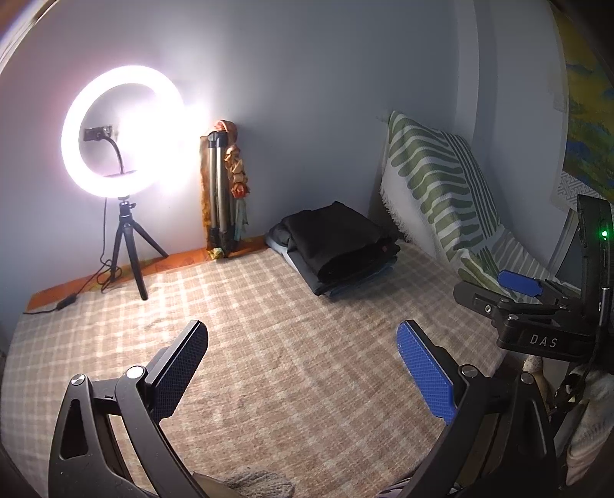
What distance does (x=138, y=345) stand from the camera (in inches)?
11.88

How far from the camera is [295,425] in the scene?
0.239 meters

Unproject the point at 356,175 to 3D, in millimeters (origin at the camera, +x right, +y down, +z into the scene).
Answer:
(169, -258, 732)

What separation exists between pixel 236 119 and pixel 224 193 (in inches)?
7.06

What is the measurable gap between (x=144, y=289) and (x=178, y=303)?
87 mm

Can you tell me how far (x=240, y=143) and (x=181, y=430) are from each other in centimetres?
56.7

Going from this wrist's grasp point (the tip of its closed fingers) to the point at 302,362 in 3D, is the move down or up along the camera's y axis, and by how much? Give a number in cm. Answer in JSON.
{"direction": "down", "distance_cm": 12.6}

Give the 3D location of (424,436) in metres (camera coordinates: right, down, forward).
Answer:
(0.160, 0.243, 0.214)

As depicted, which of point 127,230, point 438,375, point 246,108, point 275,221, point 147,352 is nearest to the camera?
point 438,375

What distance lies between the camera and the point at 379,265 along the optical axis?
1.629ft

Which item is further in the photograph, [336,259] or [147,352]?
[336,259]

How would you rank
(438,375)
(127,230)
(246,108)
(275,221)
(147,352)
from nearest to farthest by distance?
(438,375) → (147,352) → (127,230) → (246,108) → (275,221)

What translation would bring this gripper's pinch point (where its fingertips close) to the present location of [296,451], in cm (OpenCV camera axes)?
(-1.0, 19.8, 7.7)

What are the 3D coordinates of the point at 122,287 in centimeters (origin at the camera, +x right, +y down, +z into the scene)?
(-40.3, 7.3, 40.9)

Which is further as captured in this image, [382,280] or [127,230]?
[382,280]

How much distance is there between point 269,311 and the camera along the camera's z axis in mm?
411

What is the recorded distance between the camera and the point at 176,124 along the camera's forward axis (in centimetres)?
39.9

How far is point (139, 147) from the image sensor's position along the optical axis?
0.377m

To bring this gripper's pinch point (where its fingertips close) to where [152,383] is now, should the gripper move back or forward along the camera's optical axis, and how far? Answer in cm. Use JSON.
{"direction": "back", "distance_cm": 6.9}

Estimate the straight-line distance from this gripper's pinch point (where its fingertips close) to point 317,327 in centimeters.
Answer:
27.3

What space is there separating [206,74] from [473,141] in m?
1.157

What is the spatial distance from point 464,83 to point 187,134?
1249 mm

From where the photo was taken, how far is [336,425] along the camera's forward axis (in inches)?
9.52

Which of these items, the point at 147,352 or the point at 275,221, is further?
the point at 275,221

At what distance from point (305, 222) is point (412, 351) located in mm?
490

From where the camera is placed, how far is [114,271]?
1.389ft

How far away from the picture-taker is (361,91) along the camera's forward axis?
579 mm
